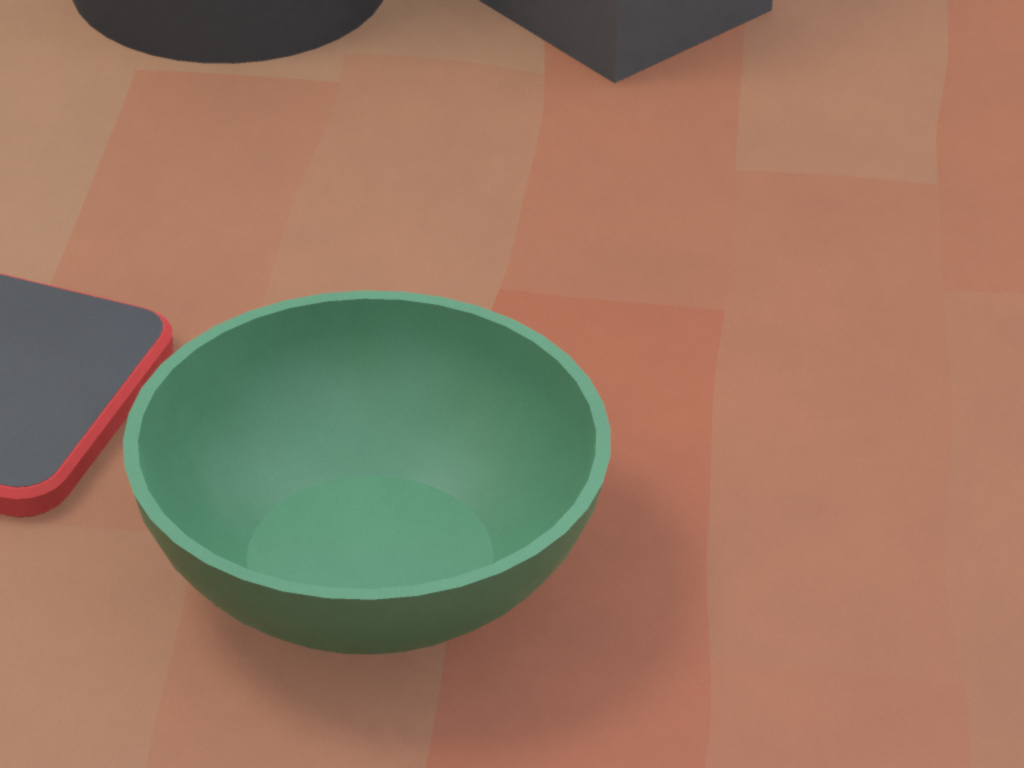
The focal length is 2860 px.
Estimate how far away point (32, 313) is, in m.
0.66
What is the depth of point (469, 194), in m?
0.71
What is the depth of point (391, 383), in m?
0.62
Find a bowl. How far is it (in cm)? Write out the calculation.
Pixel: (367, 467)
Edge pixels: (126, 472), (605, 472)
Span in the image = 605 - 126 = 479 px
True span: about 9.5 cm
Distance = focal length * true span / span in the image = 2860 * 9.5 / 479 = 56.7 cm
